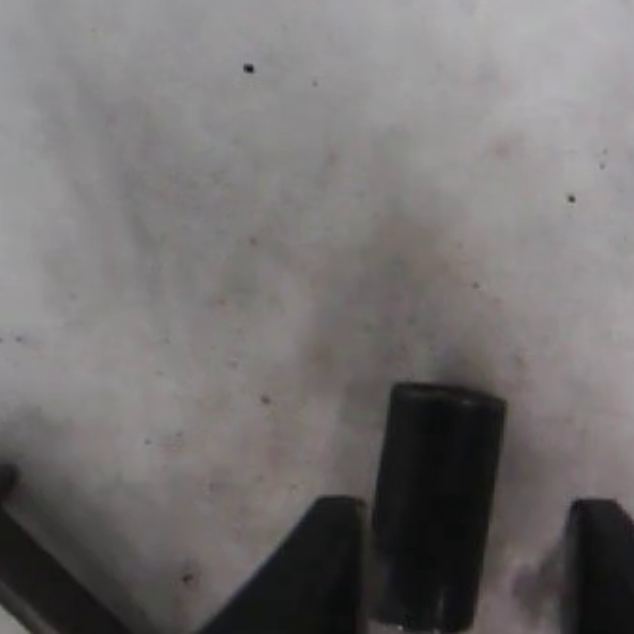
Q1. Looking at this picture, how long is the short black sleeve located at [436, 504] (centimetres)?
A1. 3.5 cm.

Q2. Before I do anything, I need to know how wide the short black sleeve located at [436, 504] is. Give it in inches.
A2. 0.7 in

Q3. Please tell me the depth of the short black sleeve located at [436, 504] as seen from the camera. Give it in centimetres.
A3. Looks like 13.1 cm.

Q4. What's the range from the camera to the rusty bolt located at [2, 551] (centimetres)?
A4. The rusty bolt located at [2, 551] sits about 14.1 cm away.

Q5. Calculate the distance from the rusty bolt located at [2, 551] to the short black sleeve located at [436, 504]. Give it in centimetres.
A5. About 6.7 cm apart.

